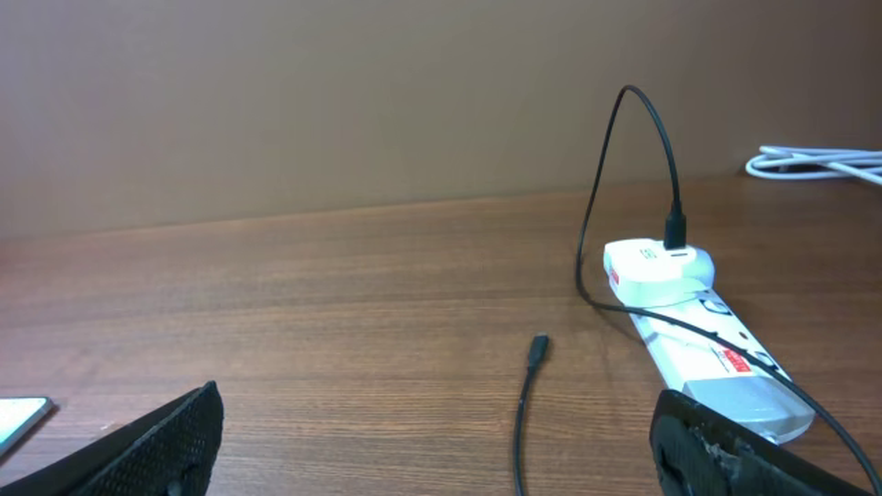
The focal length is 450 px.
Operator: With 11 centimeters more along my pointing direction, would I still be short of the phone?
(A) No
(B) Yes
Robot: B
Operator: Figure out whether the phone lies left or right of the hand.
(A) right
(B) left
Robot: B
